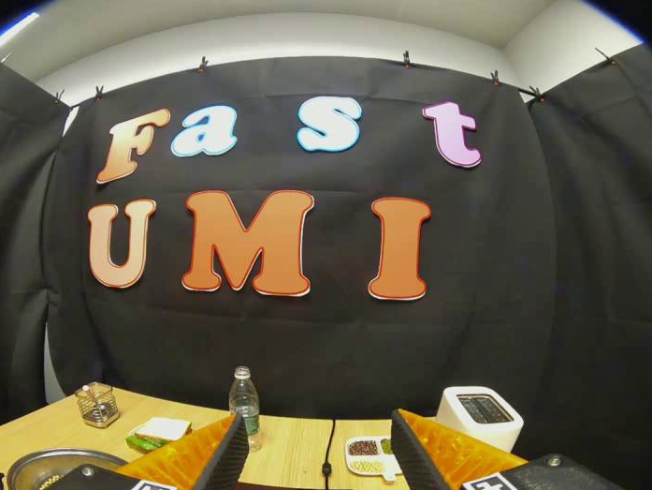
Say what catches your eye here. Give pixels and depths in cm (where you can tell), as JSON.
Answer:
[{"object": "pot", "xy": [54, 468]}, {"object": "small divided dish", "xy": [369, 453], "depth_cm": 45.4}]

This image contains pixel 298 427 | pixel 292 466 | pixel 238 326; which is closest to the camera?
pixel 292 466

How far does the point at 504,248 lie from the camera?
76.4cm

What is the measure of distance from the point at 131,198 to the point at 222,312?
1.681 ft

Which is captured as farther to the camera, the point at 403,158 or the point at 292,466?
the point at 403,158

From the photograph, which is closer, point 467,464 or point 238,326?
point 467,464

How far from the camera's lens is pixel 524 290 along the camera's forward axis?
0.74 m

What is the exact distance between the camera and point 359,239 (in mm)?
770

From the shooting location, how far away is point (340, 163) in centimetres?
80.4

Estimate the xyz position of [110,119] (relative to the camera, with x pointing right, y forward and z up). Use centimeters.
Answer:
(-83.0, 85.6, 61.5)

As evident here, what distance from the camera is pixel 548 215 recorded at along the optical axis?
30.71 inches

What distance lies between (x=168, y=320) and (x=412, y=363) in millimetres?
692

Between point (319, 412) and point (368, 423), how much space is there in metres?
0.15

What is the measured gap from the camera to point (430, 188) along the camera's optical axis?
2.602 feet

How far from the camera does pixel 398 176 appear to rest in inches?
31.43

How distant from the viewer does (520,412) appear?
666 mm

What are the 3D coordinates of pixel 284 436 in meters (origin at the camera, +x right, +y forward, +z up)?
(-0.091, 0.547, -0.490)

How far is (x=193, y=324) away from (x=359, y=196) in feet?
1.97
